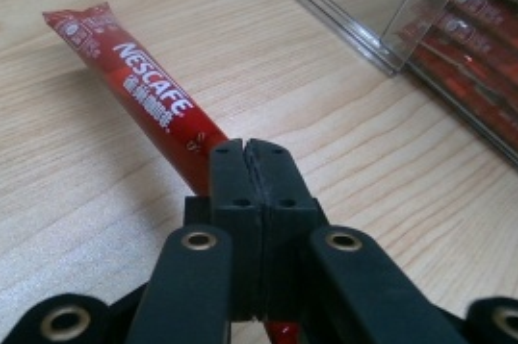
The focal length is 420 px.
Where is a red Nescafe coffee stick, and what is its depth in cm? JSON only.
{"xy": [174, 122], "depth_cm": 11.8}
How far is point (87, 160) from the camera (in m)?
0.147
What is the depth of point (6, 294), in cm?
11.6
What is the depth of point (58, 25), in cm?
16.2
